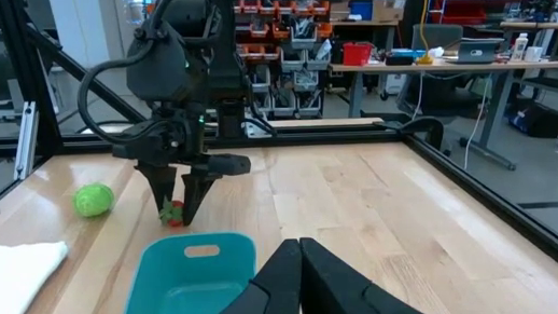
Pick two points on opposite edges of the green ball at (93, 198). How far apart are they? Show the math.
Actual size ~ 4.4 cm
Edge pixels: (90, 184), (97, 215)
Apparent size = sqrt((97 - 90)**2 + (215 - 184)**2) = 32 px
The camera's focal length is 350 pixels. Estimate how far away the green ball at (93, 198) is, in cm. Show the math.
Depth = focal length * actual size / apparent size = 350 * 4.4 / 32 = 48.1 cm
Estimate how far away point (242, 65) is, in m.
0.668
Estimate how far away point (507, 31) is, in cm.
342.2
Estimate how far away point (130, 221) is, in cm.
47.9
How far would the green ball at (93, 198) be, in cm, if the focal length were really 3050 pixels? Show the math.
Depth = focal length * actual size / apparent size = 3050 * 4.4 / 32 = 419.4 cm
